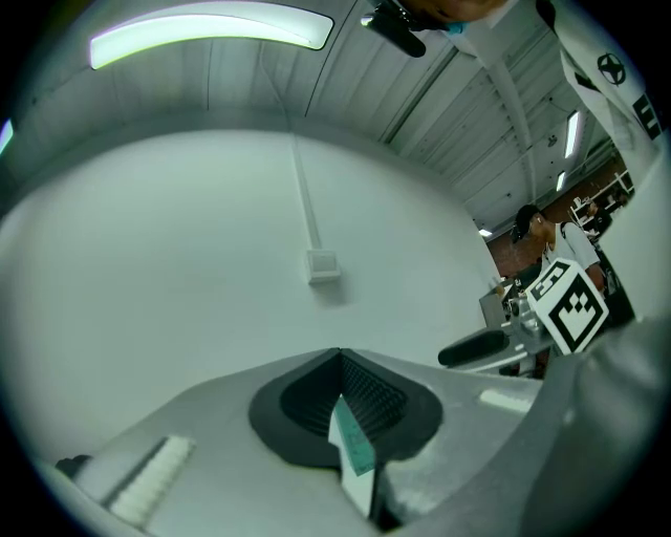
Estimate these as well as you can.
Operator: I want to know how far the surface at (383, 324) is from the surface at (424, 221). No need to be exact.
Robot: 72 centimeters.
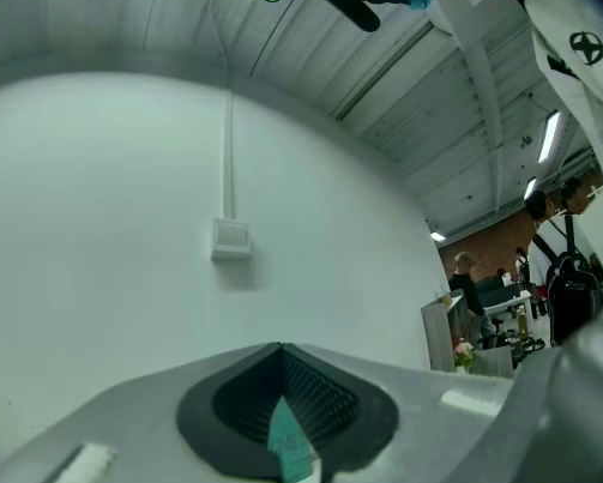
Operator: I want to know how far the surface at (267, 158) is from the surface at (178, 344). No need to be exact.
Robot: 64 centimeters.
